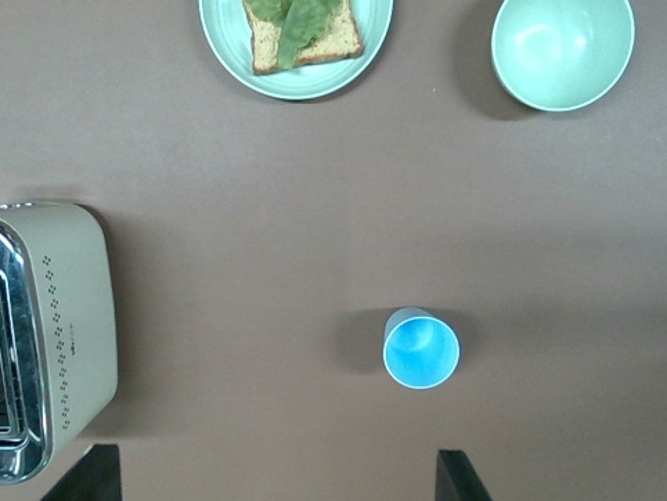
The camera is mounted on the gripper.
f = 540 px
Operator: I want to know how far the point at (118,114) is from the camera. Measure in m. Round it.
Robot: approx. 0.60 m
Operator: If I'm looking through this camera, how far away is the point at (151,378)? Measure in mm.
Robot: approx. 636 mm
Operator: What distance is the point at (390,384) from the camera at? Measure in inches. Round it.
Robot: approx. 25 in
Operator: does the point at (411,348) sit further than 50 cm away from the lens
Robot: yes
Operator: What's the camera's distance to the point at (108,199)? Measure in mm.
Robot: approx. 608 mm
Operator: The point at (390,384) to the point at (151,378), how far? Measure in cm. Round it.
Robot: approx. 29 cm
